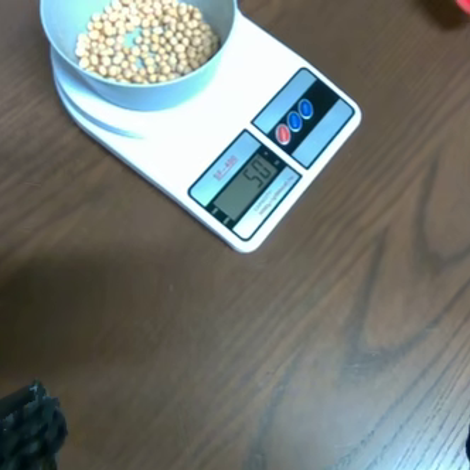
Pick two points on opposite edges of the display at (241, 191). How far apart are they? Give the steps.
True size: about 5.0 cm
Edges: (224, 211), (268, 161)
Apparent size = sqrt((268 - 224)^2 + (211 - 161)^2) = 67 px
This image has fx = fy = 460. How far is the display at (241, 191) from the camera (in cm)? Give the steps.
Distance = focal length * true size / apparent size = 460 * 5.0 / 67 = 34.3 cm
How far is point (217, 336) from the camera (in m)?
0.318
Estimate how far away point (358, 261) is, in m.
0.346
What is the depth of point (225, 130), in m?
0.337
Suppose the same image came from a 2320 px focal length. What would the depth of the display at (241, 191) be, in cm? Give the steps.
Distance = focal length * true size / apparent size = 2320 * 5.0 / 67 = 173.1 cm
